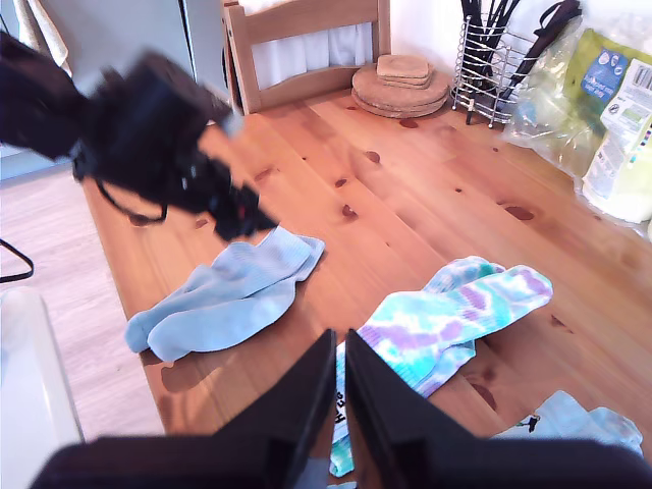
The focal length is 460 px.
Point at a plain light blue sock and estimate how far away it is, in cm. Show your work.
Location: (236, 295)
Edges: (153, 351), (315, 239)
Size in pixels = √((315 - 153)² + (351 - 239)²) = 197 px
Physical size ≈ 23.5 cm
Distance from the camera = focal length · physical size / size in pixels = 460 · 23.5 / 197 = 54.9 cm
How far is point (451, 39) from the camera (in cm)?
93.1
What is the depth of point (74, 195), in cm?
186.1
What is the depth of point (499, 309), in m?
0.459
